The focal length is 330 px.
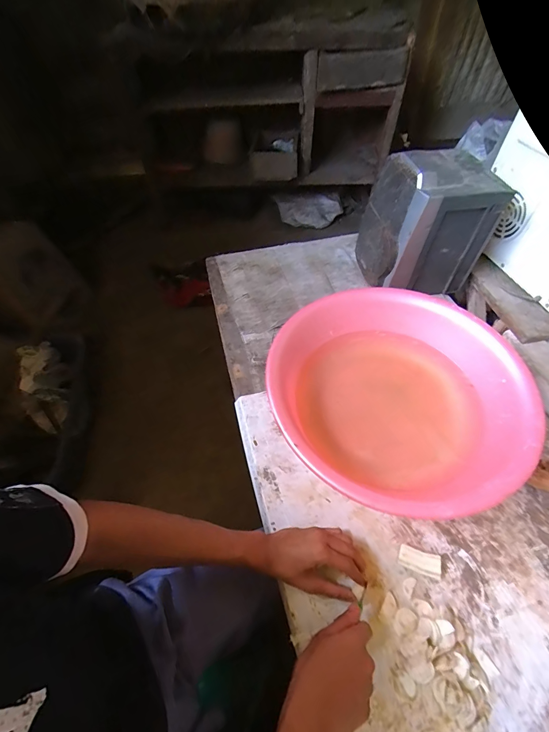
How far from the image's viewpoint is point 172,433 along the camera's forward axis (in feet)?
4.084

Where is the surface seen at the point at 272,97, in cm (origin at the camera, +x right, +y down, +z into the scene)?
(-1.5, -147.1, 190.3)

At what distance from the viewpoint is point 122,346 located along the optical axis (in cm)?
165.8

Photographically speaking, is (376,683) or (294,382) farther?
(294,382)

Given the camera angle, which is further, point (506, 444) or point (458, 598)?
point (506, 444)

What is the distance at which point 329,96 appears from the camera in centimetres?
165.7

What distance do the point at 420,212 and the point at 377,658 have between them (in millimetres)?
719

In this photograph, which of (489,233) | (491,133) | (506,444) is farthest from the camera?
(491,133)

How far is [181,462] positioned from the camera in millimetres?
1193

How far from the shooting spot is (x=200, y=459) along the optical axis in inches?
46.93

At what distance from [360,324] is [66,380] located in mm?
1033

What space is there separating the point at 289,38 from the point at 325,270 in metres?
1.618

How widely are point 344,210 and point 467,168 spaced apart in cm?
160.8

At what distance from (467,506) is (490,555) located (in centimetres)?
13.9

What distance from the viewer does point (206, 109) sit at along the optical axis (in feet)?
5.845

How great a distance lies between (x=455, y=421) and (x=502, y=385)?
0.094m

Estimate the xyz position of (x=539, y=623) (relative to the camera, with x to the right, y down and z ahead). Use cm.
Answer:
(35.8, 34.9, 43.4)

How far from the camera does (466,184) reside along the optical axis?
2.108 ft

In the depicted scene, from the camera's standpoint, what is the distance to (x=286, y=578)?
430 mm

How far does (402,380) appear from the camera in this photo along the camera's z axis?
2.133 ft

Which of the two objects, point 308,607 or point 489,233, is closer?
point 308,607

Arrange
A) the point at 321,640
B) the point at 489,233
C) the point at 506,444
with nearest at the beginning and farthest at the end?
1. the point at 321,640
2. the point at 506,444
3. the point at 489,233

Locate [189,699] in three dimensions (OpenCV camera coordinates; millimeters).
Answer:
(-103, 401, 377)
